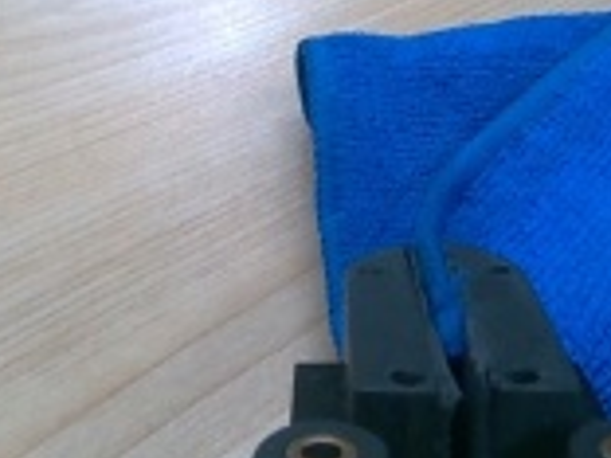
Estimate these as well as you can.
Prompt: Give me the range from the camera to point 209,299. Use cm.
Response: I'd say 16.2 cm.

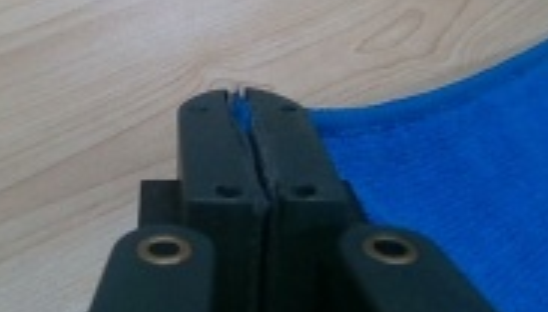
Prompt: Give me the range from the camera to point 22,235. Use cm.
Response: I'd say 16.7 cm.

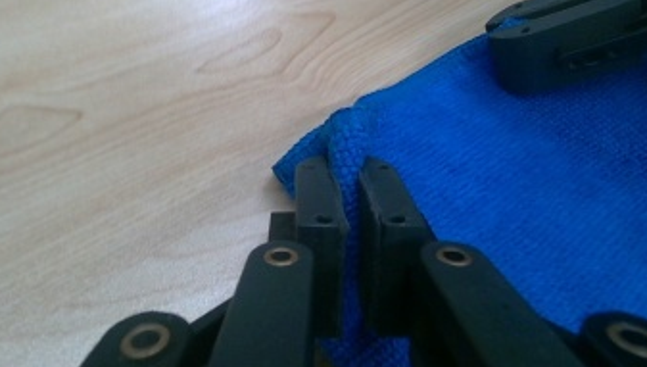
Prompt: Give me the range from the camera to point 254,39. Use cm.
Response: I'd say 14.7 cm.

